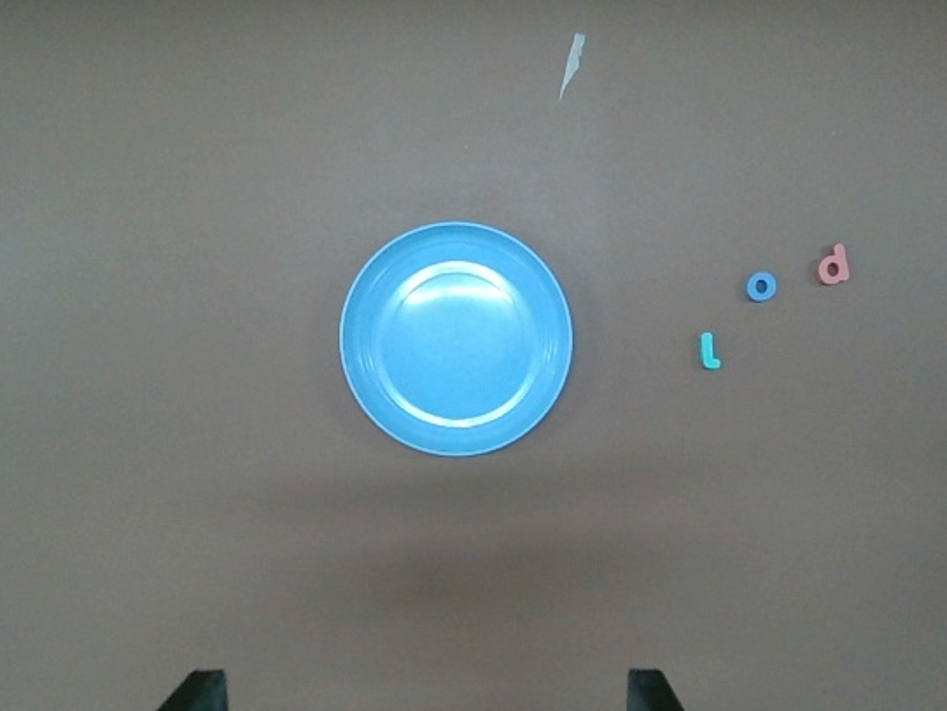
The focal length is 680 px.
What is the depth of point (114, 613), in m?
0.64
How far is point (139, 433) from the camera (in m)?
0.61
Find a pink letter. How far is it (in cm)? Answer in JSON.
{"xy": [835, 267], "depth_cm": 58.5}
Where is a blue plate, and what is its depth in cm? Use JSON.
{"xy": [457, 324], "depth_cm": 59.3}
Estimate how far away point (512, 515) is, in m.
0.62
